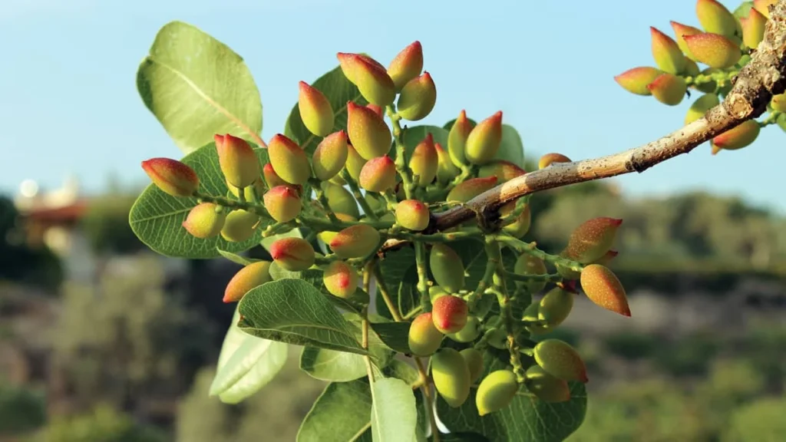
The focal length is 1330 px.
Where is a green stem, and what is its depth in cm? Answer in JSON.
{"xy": [400, 152], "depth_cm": 47.3}
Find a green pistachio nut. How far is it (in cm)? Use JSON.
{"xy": [367, 131], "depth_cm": 45.4}
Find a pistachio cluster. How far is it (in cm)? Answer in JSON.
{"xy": [410, 219], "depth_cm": 44.0}
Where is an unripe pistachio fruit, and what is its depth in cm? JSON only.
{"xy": [368, 77], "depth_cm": 46.9}
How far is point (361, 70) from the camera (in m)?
0.469
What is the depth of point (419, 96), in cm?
47.9
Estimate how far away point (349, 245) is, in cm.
44.3
